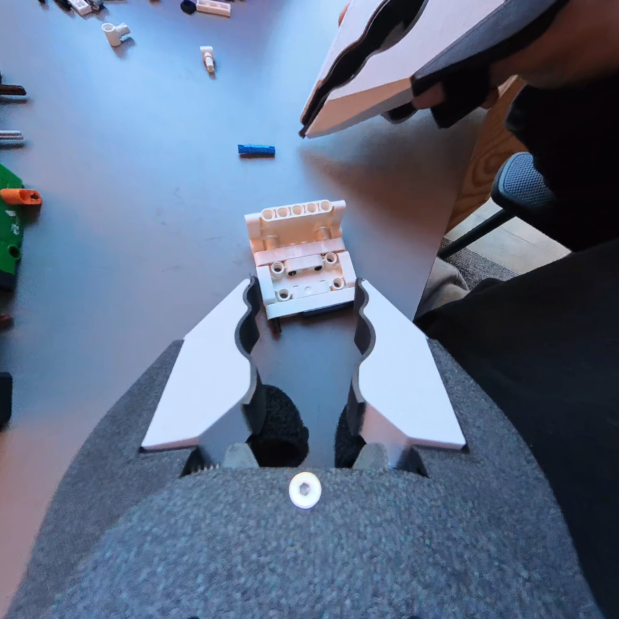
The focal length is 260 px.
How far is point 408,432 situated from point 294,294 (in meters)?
0.10

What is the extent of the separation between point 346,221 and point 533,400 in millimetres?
150

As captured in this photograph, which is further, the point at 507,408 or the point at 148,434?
the point at 507,408

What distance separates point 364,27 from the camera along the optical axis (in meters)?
0.13

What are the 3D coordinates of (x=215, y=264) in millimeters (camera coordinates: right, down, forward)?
(-55, -27, 152)

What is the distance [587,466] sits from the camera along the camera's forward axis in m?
0.12

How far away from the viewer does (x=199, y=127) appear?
171 mm

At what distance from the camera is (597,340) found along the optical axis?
0.14m

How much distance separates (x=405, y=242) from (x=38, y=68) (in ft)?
0.85

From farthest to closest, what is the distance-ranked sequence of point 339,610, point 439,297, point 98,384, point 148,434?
point 439,297
point 98,384
point 148,434
point 339,610

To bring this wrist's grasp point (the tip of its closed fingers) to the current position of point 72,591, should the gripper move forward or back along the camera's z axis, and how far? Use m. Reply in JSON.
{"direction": "back", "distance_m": 0.114}

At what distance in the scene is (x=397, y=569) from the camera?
4.1cm

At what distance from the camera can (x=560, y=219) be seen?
0.25 meters

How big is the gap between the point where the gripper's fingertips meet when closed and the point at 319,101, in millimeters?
112

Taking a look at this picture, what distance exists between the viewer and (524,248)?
1097 millimetres

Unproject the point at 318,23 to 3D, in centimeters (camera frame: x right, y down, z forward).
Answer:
(0.7, -22.9, 20.8)

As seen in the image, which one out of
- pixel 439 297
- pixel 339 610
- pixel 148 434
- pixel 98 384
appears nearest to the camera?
pixel 339 610

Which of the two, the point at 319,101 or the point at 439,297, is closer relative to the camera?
the point at 319,101

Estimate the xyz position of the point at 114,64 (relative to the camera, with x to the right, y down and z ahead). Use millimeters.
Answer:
(-129, -162, 172)

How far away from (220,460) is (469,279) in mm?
1157

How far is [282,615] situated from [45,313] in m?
0.17

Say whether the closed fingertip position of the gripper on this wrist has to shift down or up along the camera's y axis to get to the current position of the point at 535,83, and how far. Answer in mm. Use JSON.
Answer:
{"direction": "up", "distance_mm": 124}

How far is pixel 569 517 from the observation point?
0.11 meters

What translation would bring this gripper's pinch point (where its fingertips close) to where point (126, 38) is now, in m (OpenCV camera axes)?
(-0.125, -0.171, 0.025)

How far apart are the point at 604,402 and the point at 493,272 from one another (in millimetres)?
1112

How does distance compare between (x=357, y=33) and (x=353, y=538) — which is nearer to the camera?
(x=353, y=538)

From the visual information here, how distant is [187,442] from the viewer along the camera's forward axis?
6.2 cm
